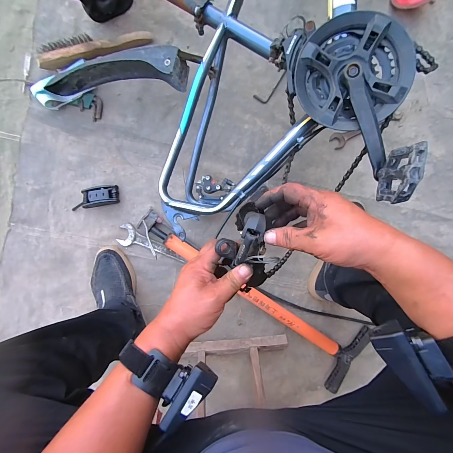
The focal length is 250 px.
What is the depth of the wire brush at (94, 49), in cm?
55.7
